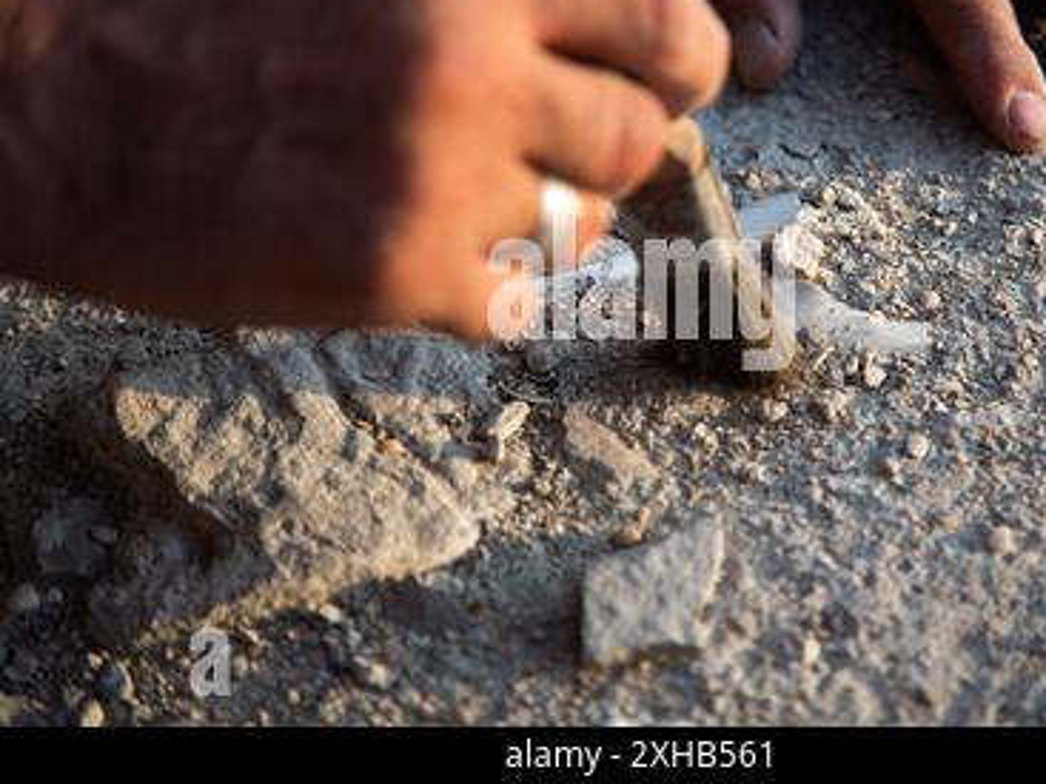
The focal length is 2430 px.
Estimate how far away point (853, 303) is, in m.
0.496
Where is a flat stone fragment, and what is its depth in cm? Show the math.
Location: (280, 474)
Edges: (92, 594), (491, 403)
Apparent size = √((491 − 92)² + (594 − 403)²) = 442 px
Physical size ≈ 8.3 cm
Depth = focal length × physical size ÷ apparent size = 2430 × 8.3 ÷ 442 = 45.6 cm
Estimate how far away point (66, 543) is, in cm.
46.1
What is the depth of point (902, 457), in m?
0.467
